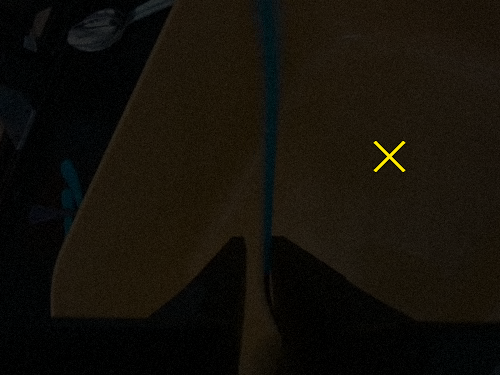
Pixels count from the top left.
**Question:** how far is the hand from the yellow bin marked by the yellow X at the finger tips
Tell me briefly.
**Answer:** approx 7.7 cm

